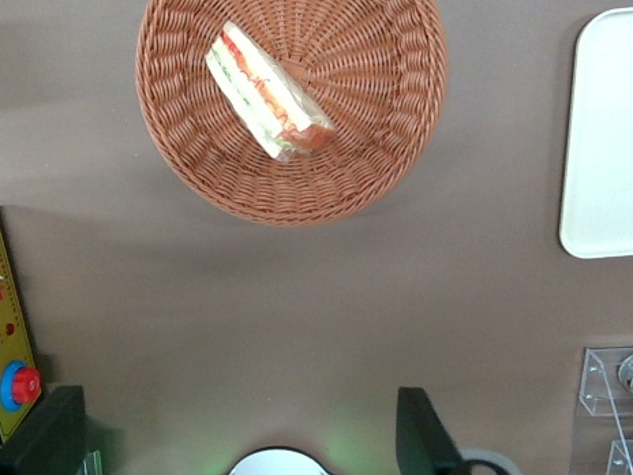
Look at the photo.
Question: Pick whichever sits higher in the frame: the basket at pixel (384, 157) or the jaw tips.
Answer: the basket at pixel (384, 157)

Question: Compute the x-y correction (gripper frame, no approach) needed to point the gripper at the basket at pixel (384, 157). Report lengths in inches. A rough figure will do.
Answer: right: 5, up: 2

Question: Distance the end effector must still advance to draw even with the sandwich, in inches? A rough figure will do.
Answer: 13

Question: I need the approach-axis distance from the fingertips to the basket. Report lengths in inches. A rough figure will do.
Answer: 16

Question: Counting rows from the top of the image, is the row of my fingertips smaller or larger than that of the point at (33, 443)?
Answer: smaller

